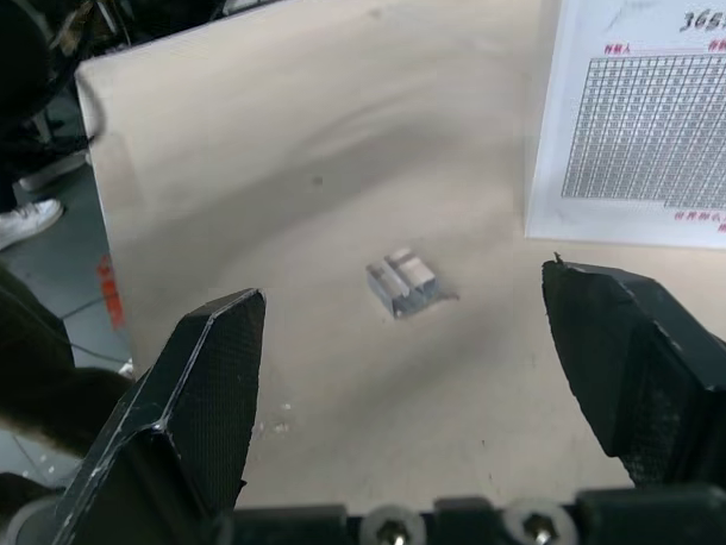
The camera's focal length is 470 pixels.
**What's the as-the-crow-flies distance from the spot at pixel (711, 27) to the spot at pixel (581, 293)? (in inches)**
Roughly 7.0 in.

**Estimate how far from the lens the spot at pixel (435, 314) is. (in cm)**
Roughly 26.0 cm.

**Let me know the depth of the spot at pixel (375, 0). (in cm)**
Roughly 61.0 cm.

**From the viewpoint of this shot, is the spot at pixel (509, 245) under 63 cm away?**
Yes.

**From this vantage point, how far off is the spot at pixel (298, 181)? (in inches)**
Roughly 13.6 in.

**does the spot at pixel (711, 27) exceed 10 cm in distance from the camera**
Yes.

